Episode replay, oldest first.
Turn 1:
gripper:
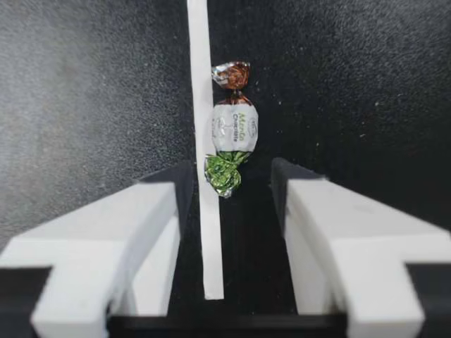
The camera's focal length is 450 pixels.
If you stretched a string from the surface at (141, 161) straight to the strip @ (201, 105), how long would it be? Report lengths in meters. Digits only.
0.038
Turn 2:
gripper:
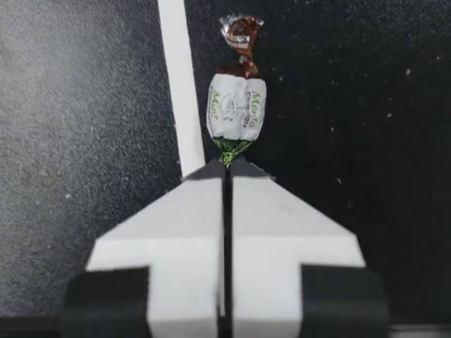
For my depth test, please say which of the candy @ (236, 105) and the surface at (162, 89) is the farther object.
surface at (162, 89)
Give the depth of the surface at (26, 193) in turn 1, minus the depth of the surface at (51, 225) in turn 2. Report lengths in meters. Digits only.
0.040
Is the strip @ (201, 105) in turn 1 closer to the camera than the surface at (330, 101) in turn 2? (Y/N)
N
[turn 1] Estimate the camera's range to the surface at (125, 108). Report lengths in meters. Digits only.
0.211
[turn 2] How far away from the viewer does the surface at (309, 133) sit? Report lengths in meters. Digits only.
0.159
